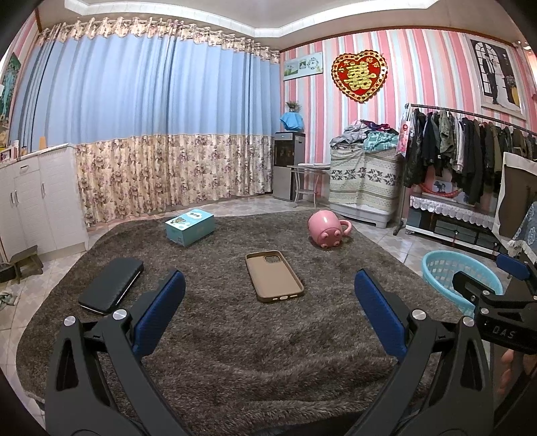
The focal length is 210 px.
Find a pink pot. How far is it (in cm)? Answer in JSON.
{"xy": [327, 232], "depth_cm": 44.3}
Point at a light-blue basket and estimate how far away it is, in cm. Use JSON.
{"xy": [439, 265], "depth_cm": 40.4}
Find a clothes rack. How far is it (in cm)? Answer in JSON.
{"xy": [409, 106], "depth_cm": 155.8}
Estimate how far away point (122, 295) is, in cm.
25.5
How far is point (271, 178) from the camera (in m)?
3.279
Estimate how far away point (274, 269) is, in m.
0.374
